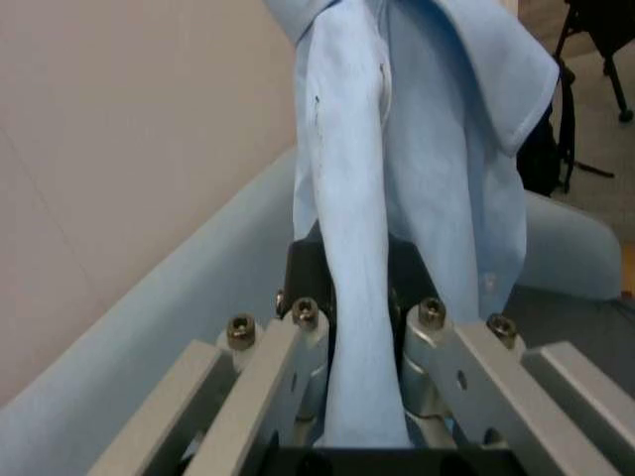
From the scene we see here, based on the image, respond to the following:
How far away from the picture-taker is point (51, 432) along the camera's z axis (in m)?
0.440

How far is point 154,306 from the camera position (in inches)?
21.54

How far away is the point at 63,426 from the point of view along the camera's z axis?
0.448 meters

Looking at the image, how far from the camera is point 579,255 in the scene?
2.122ft

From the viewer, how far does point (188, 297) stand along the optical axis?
22.87 inches

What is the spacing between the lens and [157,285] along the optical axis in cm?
56.6

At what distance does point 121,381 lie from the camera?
1.629ft

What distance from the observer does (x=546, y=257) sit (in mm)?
677

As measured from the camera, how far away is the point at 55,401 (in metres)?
0.451
